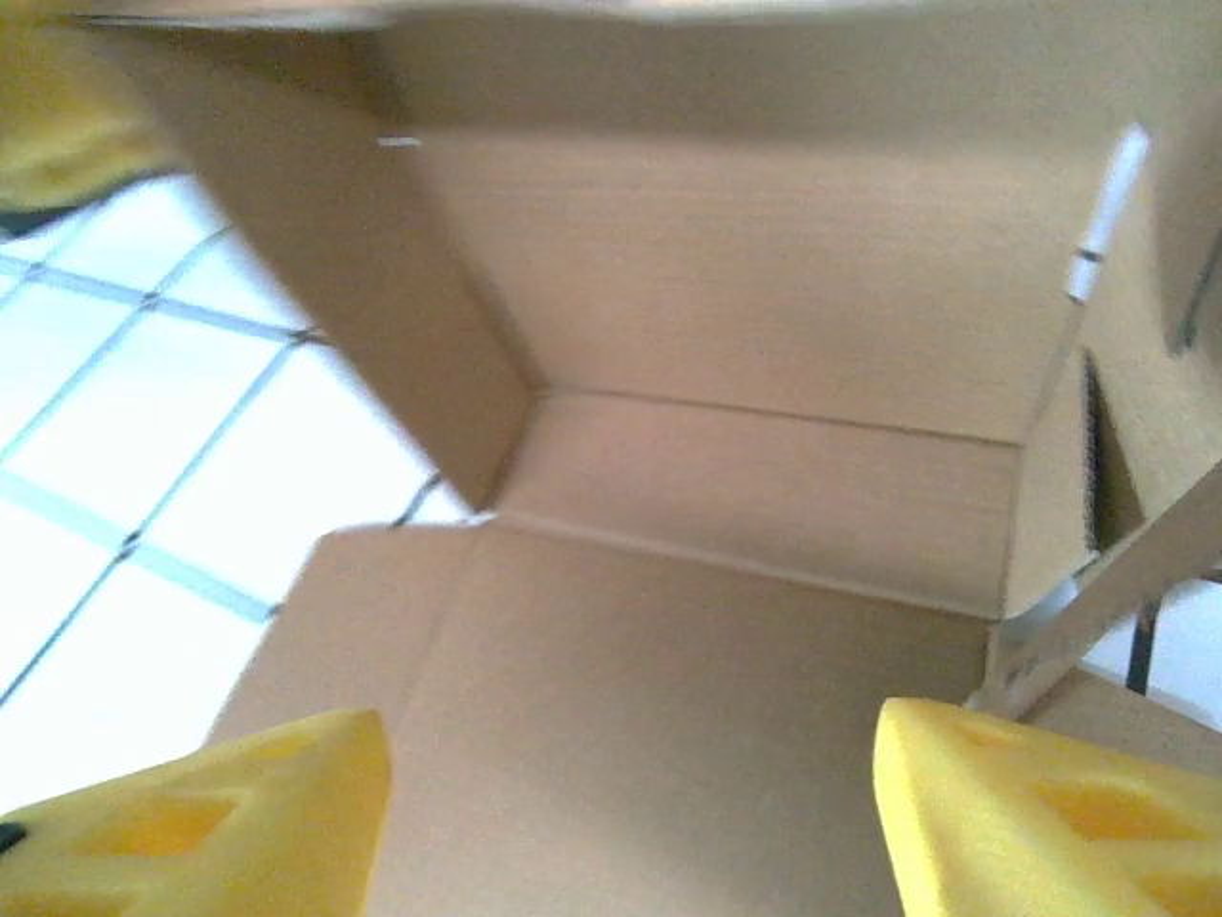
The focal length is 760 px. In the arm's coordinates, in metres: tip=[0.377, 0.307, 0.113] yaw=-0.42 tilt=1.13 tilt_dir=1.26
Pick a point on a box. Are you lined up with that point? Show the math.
Box: pixel (697, 281)
Where the gripper would land if it went straight down: (726, 874)
Error right in the picture ≈ 0.013 m, ignoring height (the point only appears left of the landing spot because of the viewpoint)
Error up in the picture ≈ 0.123 m
Picture right, in the arm's axes = (cos(yaw), sin(yaw)) = (cos(-0.42), sin(-0.42)) = (0.913, -0.408)
Picture up, in the arm's axes = (-sin(yaw), cos(yaw)) = (0.408, 0.913)
Move = error right × picture right + error up × picture up = 0.013 × (0.913, -0.408) + 0.123 × (0.408, 0.913) = (0.062, 0.107) m
Goal = tip + move = (0.377, 0.307) + (0.062, 0.107) = (0.439, 0.414) m
Distance to move = √(0.062² + 0.107²) = 0.124 m
Lined up (within 0.02 m)? 0.124 ≥ 0.02, so no
